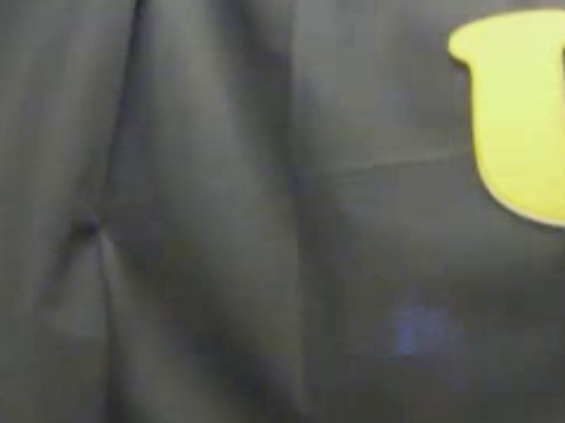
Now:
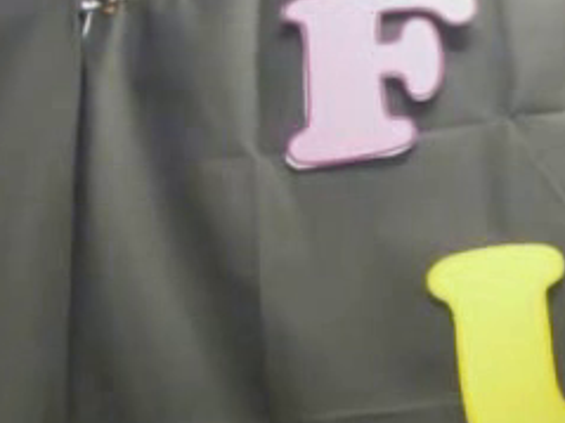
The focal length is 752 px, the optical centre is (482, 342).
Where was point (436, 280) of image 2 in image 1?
[457, 43]
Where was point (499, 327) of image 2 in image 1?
[515, 83]
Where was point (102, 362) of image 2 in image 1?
[147, 141]
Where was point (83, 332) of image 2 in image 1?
[133, 117]
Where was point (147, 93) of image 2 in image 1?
out of view
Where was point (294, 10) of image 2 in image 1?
out of view
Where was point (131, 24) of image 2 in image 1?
out of view
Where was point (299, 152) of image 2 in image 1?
out of view
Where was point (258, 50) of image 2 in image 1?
out of view
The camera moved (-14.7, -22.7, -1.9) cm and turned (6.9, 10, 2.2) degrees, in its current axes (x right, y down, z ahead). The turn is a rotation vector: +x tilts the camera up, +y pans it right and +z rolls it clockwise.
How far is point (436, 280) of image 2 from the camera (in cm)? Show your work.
In image 1: (457, 43)
Lens distortion: too large to triangulate
Depth ~ 92.4 cm
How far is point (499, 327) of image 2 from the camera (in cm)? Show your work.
In image 1: (515, 83)
Lens distortion: too large to triangulate
Depth ~ 89.9 cm
